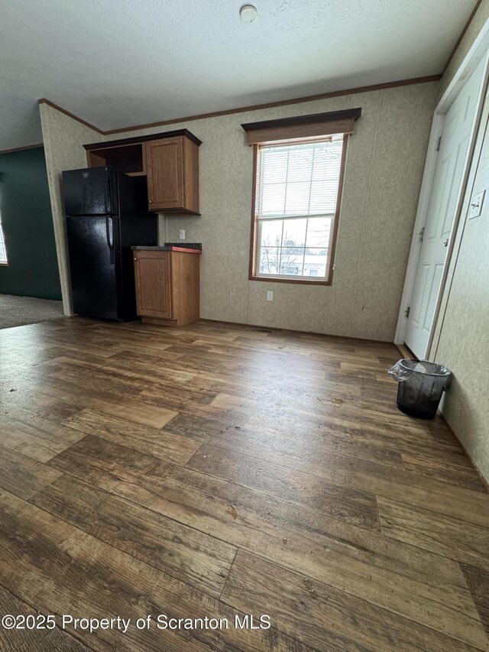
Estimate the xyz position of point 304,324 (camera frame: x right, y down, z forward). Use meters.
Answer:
(0.71, -0.02, 3.04)

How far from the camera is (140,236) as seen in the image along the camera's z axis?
3.29 metres

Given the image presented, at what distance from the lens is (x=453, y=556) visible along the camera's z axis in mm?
724

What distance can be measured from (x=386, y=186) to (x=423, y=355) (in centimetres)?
169

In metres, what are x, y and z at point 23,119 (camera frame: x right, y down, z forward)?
(-2.95, -2.75, 3.41)

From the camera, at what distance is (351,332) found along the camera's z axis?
9.41 ft

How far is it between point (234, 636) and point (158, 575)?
228 millimetres

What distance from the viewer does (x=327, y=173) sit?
106 inches

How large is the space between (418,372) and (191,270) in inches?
104

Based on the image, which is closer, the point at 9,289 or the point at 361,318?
the point at 361,318

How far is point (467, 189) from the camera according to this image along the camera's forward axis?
147cm

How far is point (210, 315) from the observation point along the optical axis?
3.48m

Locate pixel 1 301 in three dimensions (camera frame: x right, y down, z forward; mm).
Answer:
(-4208, -424, 4441)

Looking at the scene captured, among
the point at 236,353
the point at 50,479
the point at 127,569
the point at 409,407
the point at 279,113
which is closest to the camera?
the point at 127,569

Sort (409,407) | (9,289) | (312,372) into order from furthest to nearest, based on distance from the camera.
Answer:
(9,289)
(312,372)
(409,407)

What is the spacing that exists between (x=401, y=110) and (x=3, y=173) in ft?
20.9

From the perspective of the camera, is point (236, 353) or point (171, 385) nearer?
point (171, 385)

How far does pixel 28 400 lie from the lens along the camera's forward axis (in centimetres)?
144

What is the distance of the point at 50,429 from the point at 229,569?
1034 millimetres

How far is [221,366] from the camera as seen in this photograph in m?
2.02

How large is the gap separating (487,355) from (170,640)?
1.42 meters

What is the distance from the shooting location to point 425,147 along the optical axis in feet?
7.78
